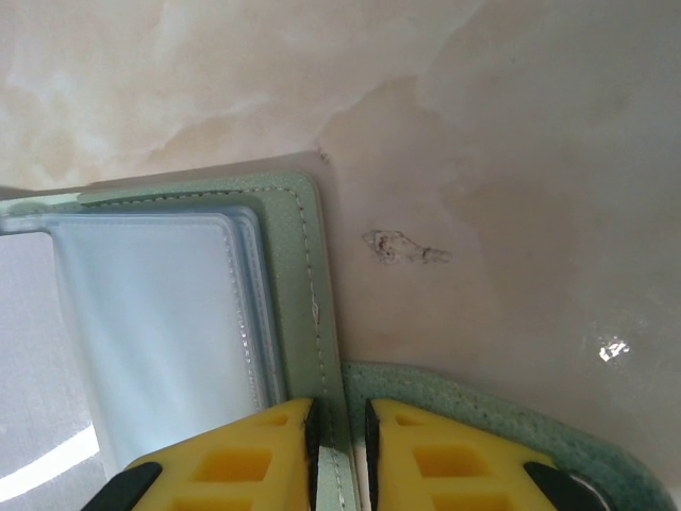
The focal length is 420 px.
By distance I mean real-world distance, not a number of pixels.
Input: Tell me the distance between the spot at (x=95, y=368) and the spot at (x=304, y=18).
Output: roughly 99 millimeters
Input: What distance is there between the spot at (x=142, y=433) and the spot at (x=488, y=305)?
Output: roughly 94 millimeters
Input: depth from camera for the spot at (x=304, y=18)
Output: roughly 74 millimeters
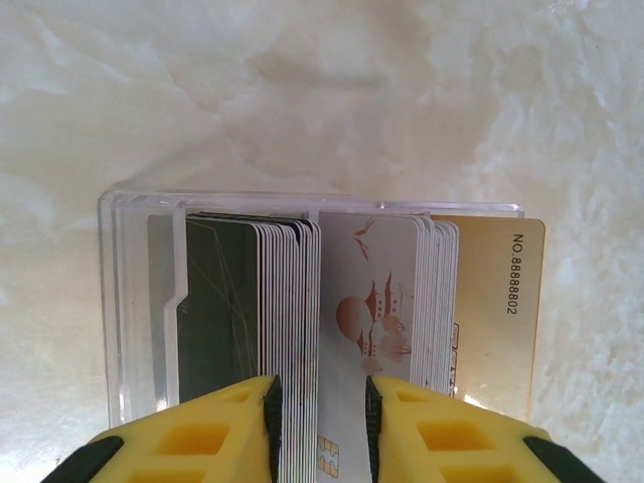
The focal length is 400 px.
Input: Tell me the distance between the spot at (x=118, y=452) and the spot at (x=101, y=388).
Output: roughly 84 millimeters
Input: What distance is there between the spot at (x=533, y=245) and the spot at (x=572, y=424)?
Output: roughly 217 millimeters
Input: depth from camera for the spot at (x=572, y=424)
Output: roughly 266 millimeters
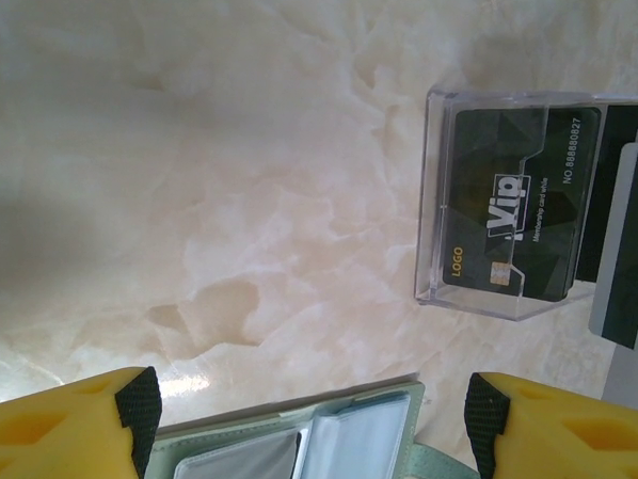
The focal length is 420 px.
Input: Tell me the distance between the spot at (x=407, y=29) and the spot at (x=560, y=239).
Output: roughly 113 millimeters
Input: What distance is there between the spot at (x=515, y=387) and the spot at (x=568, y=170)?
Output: roughly 132 millimeters
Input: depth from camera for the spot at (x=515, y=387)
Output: roughly 82 millimeters
